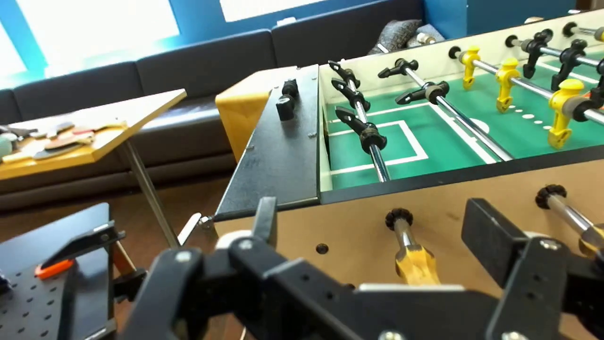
Report the depth value at the dark padded bench at x=202, y=66.
A: 4.7ft
B: 9.8ft
B
I want to know how far the light-topped desk at x=151, y=106 is from the camera.
A: 1.9ft
B: 3.0ft
C: 4.9ft
D: 8.0ft
C
For this image, determine the depth of the point at x=333, y=59.
A: 19.2ft
B: 10.6ft
B
Does the point at x=213, y=47 or the point at x=453, y=49 sit farther from the camera?
A: the point at x=453, y=49
B: the point at x=213, y=47
B
Find the distance between the point at x=59, y=272 and the camera.
A: 1.5ft
B: 0.4ft
C: 0.2ft
D: 0.8ft
A
